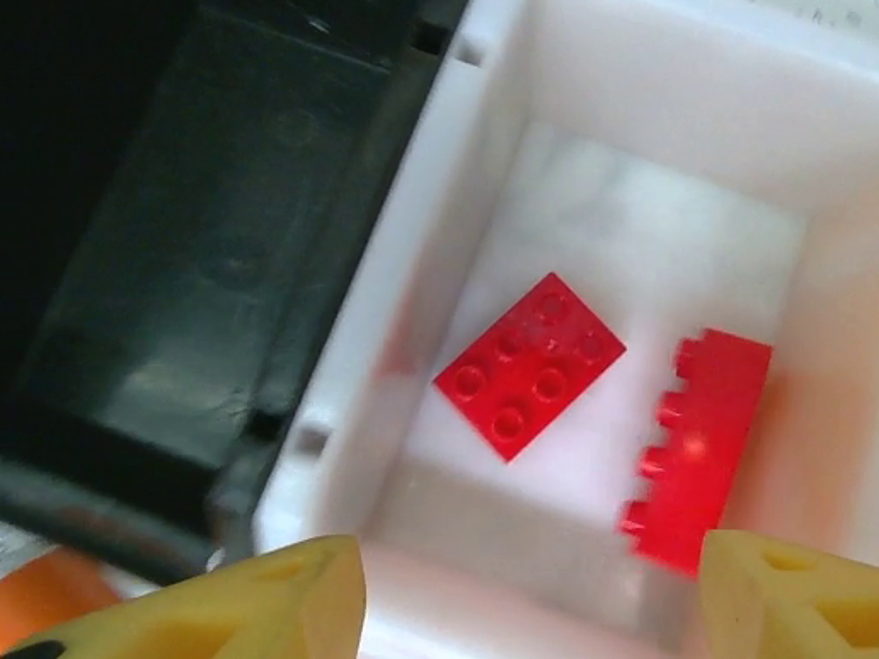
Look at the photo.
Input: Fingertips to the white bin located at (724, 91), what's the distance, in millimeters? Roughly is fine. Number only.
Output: 129
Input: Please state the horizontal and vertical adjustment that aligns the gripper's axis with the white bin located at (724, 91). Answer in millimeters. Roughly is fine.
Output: 51 to the right, then 51 up
